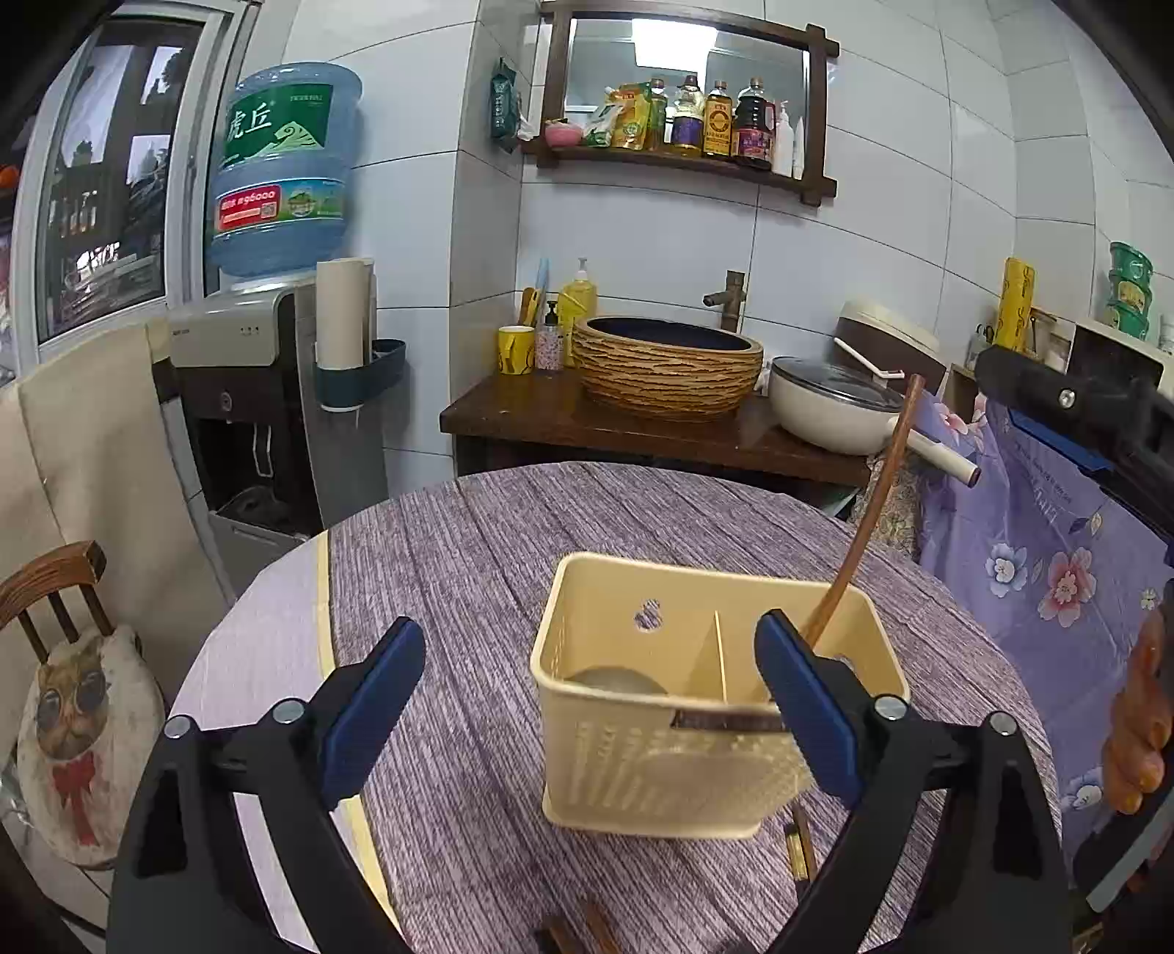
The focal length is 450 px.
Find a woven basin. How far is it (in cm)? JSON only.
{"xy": [666, 368], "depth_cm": 71.2}
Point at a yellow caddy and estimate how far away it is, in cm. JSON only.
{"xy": [661, 771], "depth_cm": 15.7}
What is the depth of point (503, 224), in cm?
89.4
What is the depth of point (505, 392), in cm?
88.1
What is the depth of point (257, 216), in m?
0.45
